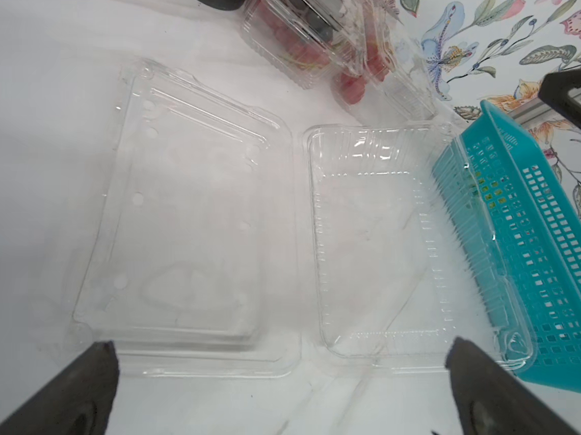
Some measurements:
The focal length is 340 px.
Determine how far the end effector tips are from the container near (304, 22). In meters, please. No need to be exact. 0.27
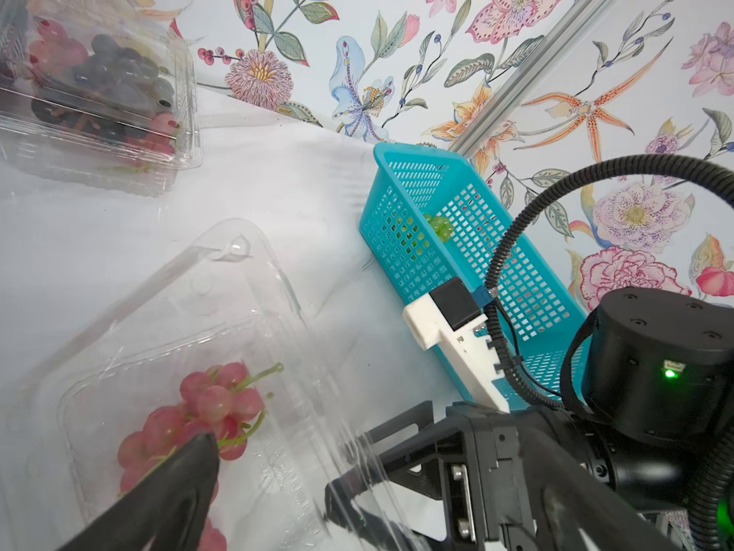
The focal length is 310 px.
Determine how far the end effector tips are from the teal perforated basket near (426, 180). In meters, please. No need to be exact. 0.45
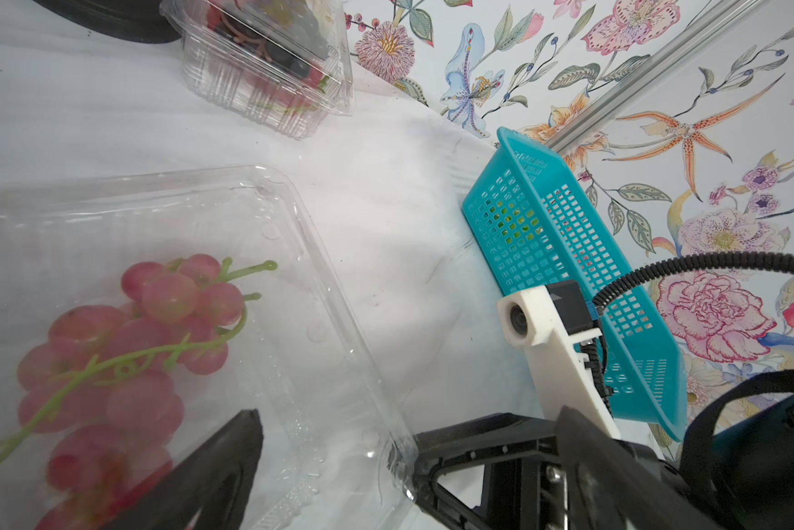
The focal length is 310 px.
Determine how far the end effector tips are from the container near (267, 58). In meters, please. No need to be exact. 0.24
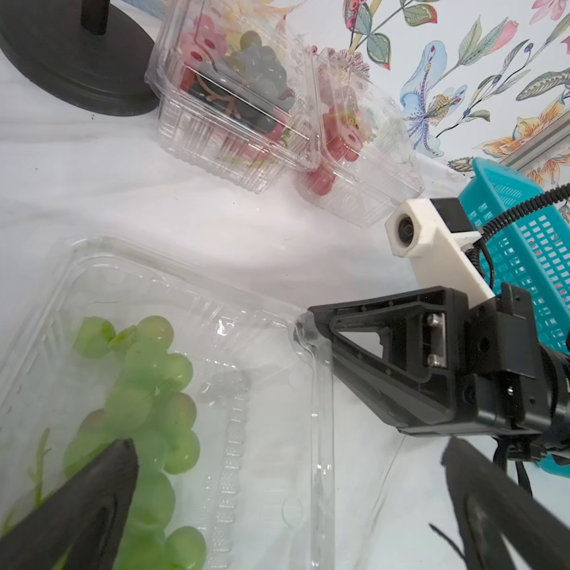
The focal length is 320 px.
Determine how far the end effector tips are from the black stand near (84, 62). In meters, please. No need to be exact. 0.27
